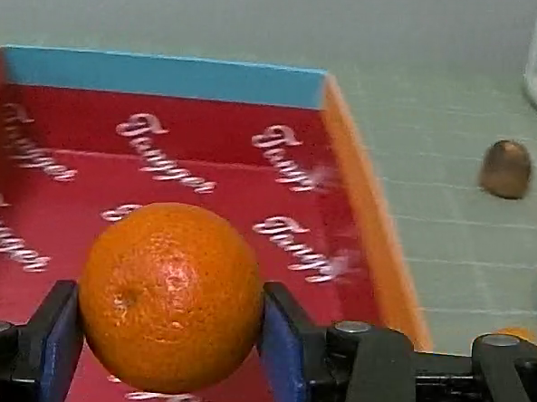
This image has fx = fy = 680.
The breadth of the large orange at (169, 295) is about 3.7 centimeters.
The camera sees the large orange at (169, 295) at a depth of 12.6 centimeters.
